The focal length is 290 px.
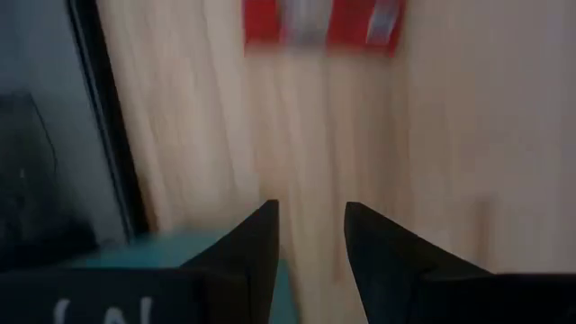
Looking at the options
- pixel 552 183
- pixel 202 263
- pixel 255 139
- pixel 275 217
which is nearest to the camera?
pixel 202 263

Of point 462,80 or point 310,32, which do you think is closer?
point 462,80

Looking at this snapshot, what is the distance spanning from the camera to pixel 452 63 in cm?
15.4

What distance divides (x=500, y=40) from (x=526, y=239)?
10.7cm

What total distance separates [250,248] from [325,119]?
13.9cm

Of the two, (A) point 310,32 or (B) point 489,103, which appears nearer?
(B) point 489,103

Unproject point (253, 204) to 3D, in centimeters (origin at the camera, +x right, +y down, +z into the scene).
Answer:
(-3.0, 3.2, 23.7)

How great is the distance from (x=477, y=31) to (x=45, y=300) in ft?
0.614

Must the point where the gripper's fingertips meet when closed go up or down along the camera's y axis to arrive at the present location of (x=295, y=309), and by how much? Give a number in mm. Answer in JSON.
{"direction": "down", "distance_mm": 102}

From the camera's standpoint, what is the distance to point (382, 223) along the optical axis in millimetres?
83

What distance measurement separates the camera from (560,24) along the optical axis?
0.434 ft

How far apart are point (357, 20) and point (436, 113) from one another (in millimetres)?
70

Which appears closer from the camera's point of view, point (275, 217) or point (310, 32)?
point (275, 217)

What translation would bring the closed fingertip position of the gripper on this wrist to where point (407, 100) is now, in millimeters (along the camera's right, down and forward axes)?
(58, -56, 59)

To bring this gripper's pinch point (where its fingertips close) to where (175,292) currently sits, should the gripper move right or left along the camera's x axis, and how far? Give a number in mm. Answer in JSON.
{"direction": "left", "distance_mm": 24}

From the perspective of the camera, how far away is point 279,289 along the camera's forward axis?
0.237m

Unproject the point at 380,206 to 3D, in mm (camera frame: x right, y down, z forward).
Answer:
(59, 27, 191)

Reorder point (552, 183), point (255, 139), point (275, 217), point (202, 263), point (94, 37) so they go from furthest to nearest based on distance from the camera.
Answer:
point (94, 37)
point (255, 139)
point (552, 183)
point (275, 217)
point (202, 263)

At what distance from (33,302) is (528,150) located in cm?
19.2

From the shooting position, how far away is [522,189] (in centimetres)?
15.3

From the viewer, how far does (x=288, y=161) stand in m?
0.214

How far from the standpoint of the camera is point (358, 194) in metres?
0.195

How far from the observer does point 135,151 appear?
29.1cm

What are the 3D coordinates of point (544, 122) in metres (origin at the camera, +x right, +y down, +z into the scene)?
(0.126, -0.021, 0.143)

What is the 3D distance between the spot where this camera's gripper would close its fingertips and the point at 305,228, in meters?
0.114

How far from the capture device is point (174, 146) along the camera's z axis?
26.3 cm

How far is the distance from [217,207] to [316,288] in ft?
0.351
